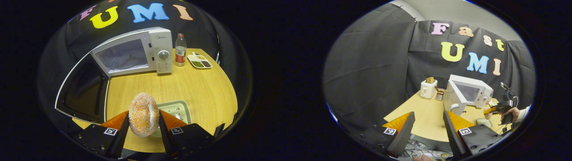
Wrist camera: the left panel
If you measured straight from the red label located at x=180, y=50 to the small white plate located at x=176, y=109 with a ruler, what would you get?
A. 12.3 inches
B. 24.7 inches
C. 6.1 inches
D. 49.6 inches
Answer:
A.
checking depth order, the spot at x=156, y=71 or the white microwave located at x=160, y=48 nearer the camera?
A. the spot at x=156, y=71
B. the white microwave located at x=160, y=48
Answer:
B.
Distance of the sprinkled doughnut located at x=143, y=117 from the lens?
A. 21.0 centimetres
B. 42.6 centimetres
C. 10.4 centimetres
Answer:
C.
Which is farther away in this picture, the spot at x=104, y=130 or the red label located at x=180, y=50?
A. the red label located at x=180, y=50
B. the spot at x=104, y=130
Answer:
A.
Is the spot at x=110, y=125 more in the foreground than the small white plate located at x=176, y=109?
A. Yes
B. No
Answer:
A.
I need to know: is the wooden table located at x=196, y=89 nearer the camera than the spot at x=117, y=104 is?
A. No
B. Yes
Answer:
B.
